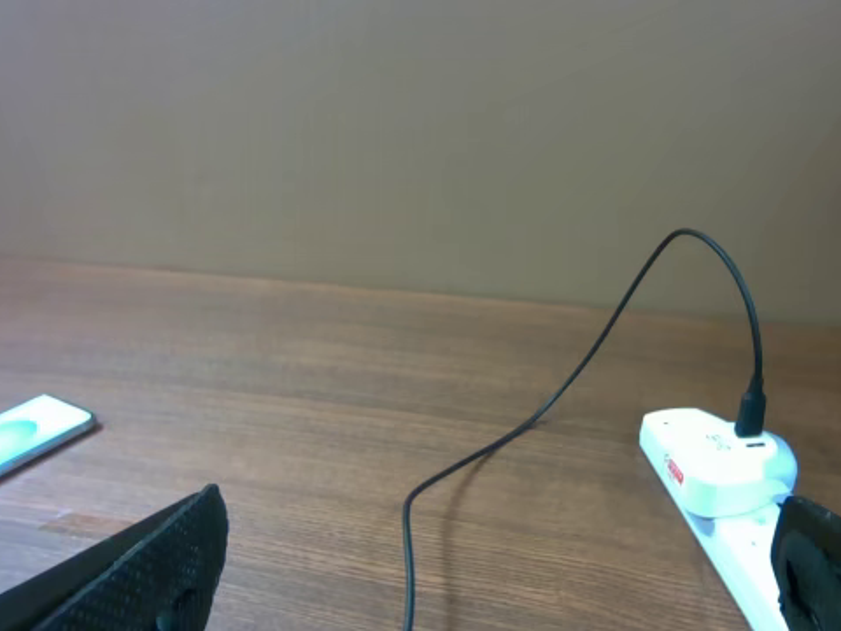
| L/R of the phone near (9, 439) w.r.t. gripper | left |
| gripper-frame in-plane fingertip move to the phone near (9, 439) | left by 0.339m / down by 0.167m |
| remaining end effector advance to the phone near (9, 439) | 0.241m |
